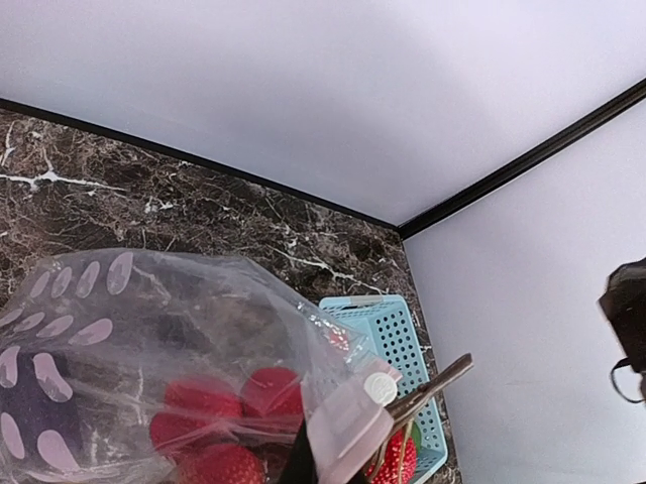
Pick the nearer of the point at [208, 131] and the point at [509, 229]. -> The point at [208, 131] is nearer.
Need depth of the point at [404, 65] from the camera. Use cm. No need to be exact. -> It's 44 cm away.
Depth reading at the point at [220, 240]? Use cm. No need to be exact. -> It's roughly 47 cm from the lens.
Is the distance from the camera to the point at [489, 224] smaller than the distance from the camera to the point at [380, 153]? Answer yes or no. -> No
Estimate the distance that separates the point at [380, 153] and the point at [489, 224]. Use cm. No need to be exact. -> Close to 35 cm.
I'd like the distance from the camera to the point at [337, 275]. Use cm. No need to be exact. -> I'd estimate 61 cm.
